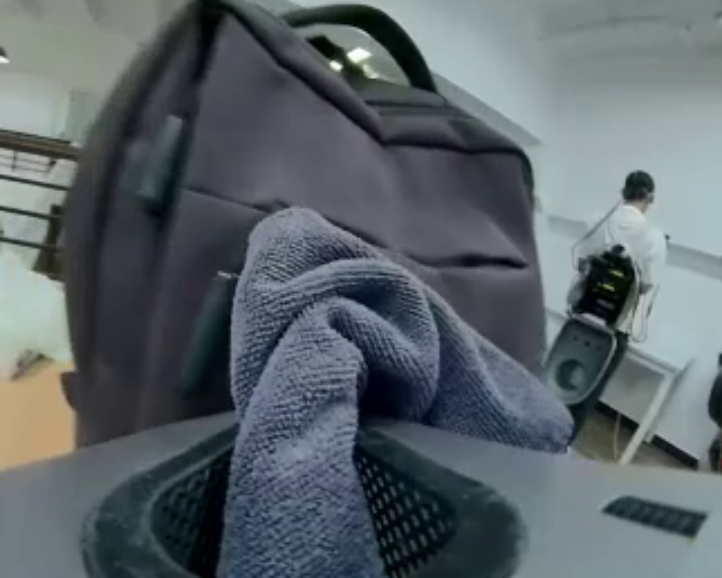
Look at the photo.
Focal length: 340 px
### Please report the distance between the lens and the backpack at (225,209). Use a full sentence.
The backpack at (225,209) lies at roughly 10.3cm from the camera.

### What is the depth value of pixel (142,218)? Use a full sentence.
Pixel (142,218) appears at a camera distance of 9.4cm.

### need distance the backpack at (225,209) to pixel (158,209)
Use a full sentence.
The straight-line distance between the backpack at (225,209) and pixel (158,209) is 2.2cm.

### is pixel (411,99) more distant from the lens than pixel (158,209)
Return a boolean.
true

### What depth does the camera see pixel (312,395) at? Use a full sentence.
The camera is separated from pixel (312,395) by 7.3cm.

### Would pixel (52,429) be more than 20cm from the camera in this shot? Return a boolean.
true

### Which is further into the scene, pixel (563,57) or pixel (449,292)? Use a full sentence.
Seen from the camera, of pixel (563,57) and pixel (449,292) the further one is pixel (563,57).

